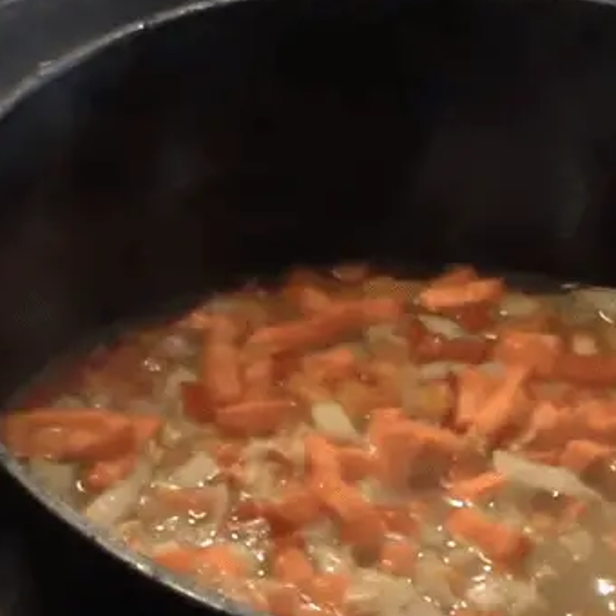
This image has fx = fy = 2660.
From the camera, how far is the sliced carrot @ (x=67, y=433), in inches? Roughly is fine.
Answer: I'd say 26 in.
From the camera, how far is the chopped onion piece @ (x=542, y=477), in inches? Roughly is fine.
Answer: I'd say 26 in.
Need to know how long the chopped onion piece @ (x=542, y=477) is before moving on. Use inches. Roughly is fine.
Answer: Around 1 in, longest side.
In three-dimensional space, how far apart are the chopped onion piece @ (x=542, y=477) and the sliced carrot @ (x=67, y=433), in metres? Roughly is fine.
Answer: The distance is about 0.12 m.
